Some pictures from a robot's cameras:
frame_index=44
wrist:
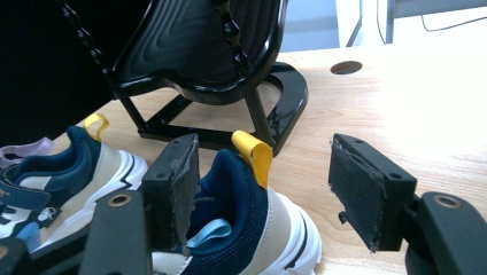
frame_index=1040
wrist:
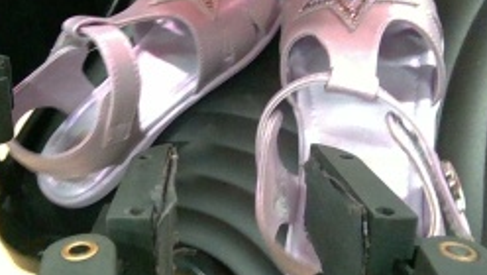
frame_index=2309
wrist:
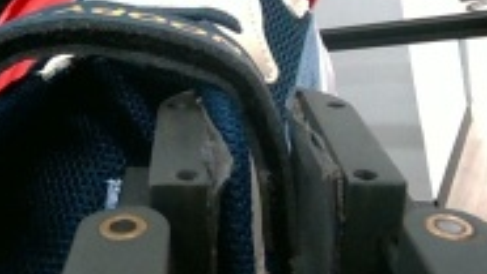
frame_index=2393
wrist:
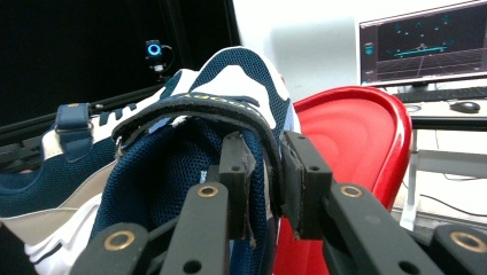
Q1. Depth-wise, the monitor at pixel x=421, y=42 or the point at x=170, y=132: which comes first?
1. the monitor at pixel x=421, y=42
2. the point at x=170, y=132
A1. 2

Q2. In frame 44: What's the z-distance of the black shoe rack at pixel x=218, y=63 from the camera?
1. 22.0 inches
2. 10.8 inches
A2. 2

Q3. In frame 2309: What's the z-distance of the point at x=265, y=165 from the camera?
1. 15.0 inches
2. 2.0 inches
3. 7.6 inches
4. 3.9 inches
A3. 4

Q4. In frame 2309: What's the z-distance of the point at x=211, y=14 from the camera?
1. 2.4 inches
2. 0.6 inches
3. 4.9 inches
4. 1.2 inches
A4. 3

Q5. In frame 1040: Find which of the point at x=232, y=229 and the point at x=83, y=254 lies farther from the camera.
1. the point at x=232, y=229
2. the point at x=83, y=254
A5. 1

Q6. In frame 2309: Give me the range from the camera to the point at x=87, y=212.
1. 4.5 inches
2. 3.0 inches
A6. 1

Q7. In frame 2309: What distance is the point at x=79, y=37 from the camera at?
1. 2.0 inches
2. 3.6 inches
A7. 2

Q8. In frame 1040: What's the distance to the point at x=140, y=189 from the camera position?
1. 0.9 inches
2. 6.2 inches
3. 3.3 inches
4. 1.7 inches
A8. 3

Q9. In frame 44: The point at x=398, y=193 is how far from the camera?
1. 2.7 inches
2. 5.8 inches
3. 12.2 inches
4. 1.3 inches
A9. 1

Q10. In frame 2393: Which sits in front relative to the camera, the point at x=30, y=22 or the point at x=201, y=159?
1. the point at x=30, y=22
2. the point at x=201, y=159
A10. 2

